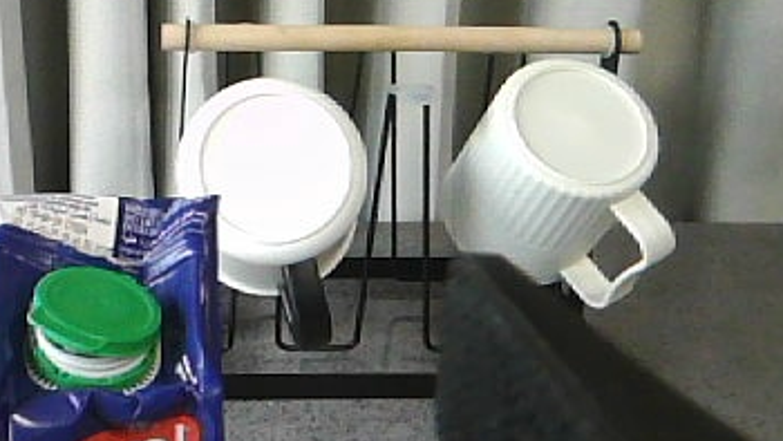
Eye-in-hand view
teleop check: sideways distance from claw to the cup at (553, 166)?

Right: 15.0 centimetres

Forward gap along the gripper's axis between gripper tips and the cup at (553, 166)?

Approx. 34.5 centimetres

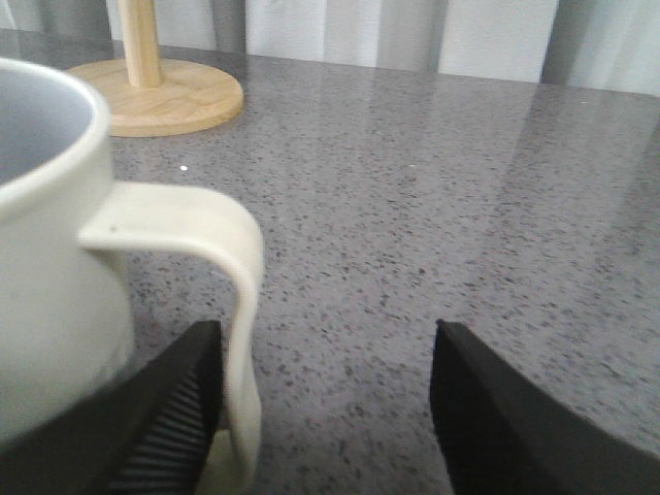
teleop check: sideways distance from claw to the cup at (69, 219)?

Left: 4.1 centimetres

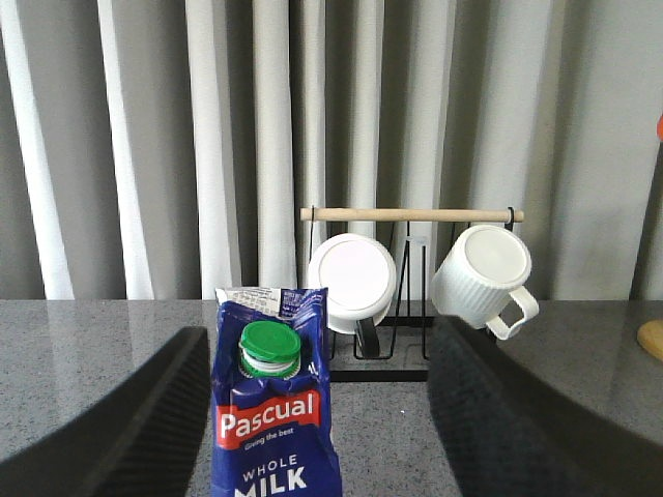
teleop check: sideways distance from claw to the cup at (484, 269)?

Right: 15.3 centimetres

